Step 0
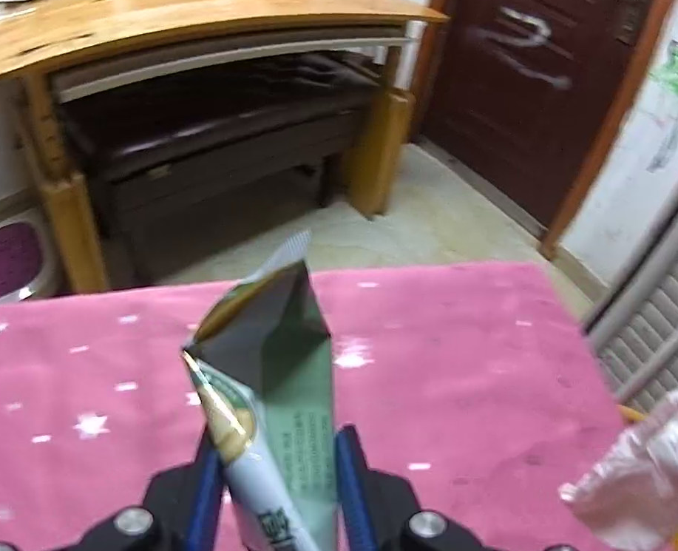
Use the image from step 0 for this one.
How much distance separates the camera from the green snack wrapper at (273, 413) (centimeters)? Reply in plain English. Close to 10 cm.
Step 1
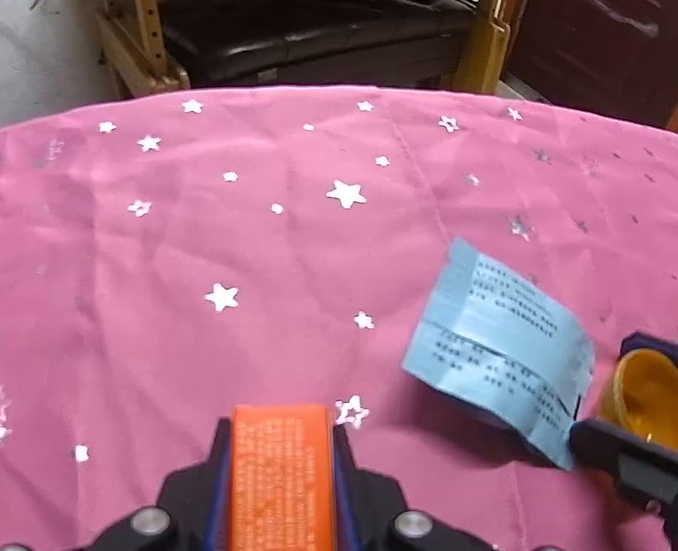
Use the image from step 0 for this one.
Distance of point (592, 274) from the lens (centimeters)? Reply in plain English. Close to 167 cm.
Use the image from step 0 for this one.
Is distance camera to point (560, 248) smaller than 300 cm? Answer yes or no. Yes
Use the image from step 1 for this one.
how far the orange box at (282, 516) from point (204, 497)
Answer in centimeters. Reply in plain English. roughly 2 cm
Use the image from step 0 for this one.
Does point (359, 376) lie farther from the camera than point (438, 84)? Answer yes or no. No
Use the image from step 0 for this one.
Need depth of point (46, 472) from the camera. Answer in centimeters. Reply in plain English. That's 19 cm.
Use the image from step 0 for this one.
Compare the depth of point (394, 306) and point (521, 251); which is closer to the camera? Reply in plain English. That would be point (394, 306).
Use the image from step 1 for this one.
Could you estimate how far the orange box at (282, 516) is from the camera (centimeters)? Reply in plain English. Roughly 9 cm.
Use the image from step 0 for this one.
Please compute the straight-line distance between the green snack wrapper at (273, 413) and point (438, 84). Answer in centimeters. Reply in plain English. Looks like 221 cm.
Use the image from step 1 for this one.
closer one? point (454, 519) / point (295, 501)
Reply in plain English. Point (295, 501) is closest.
